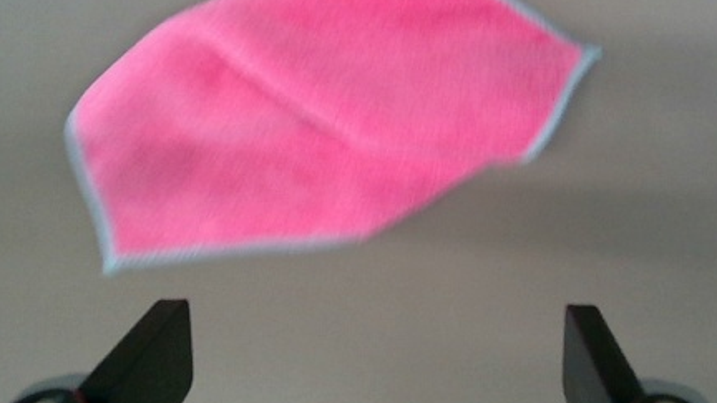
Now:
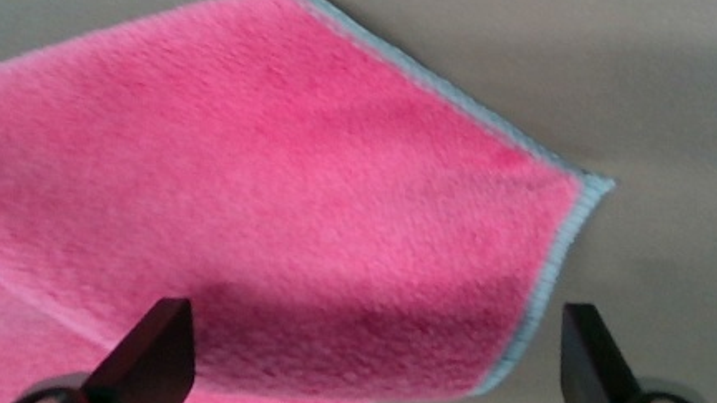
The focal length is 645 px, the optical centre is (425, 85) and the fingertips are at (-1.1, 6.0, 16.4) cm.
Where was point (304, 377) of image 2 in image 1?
[437, 147]
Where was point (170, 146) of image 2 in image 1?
[356, 25]
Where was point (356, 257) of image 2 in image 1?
[461, 86]
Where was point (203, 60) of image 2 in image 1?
out of view
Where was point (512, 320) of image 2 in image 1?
[545, 119]
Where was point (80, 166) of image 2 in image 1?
[311, 35]
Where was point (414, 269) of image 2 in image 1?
[493, 92]
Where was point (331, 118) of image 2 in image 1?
[444, 11]
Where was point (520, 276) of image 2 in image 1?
[549, 97]
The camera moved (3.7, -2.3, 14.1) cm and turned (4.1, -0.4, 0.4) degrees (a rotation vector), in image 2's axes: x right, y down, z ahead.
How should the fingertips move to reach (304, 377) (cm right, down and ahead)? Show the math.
Match in image 1: (437, 147)
Lens distortion: small
Corrected for the turn = (437, 147) rotated by (-4.1, 0.4, -0.4) degrees = (442, 194)
Parallax in y = 194 - 377 = -183 px
Pixels from centre = 194 - 85 = 109 px
Depth = (focal length * move down - pixels from centre * move ahead) / parallax = (645 * (-2.3) - 109 * 14.1) / (-183) = (-1483.5 - 1536.9) / (-183) = -3020.4 / (-183) = 16.5 cm
Right of the camera = (x - centre x) * depth / focal length = (304 - 425) * 16.5 / 645 = -3.1 cm
Down from the camera = (y - centre y) * depth / focal length = (377 - 85) * 16.5 / 645 = 7.5 cm
From the fingertips = (right, down, depth) - fingertips = (-3.1, 7.5, 16.5) - (-1.1, 6.0, 16.4) = (-2.0, 1.5, 0.1) cm
Would the fingertips close on that exact spot? maybe
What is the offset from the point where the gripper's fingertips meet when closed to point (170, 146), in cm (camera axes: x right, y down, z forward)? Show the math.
Match in image 1: (356, 25)
Lens distortion: small
Corrected for the turn = (356, 25) rotated by (-4.1, 0.4, -0.4) degrees = (361, 72)
Parallax in x = 361 - 170 = 191 px
Pixels from centre = 361 - 425 = -64 px
Depth = (focal length * move right - pixels from centre * move ahead) / parallax = (645 * 3.7 - (-64) * 14.1) / 191 = (2386.5 - (-902.4)) / 191 = 3288.9 / 191 = 17.2 cm
Right of the camera = (x - centre x) * depth / focal length = (170 - 425) * 17.2 / 645 = -6.8 cm
Down from the camera = (y - centre y) * depth / focal length = (146 - 85) * 17.2 / 645 = 1.6 cm
From the fingertips = (right, down, depth) - fingertips = (-6.8, 1.6, 17.2) - (-1.1, 6.0, 16.4) = (-5.7, -4.4, 0.8) cm
Would the fingertips close on that exact spot? no
